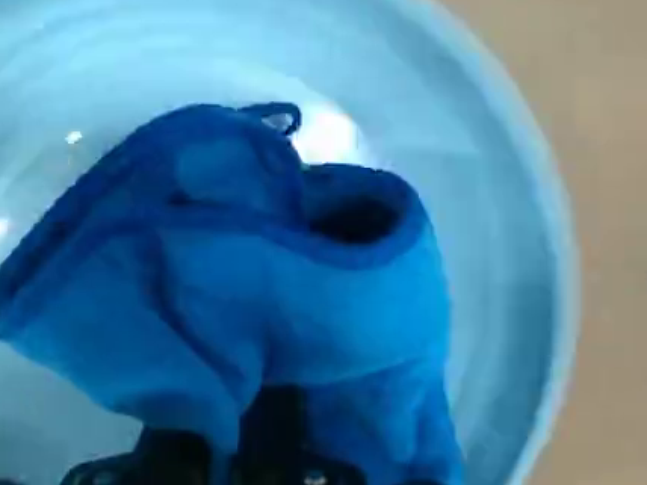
foreground pick, pixel (611,437) vs pixel (9,105) - Pixel (9,105)
pixel (242,262) depth - 0.129 meters
the blue cloth at (233,298) depth (from camera) - 0.130 meters
range the blue cloth at (233,298) to pixel (129,15) - 0.075 meters
which farther pixel (597,416) vs pixel (351,470) - Pixel (597,416)
pixel (537,2) z distance from camera - 0.166 meters
range to pixel (129,15) - 0.140 meters
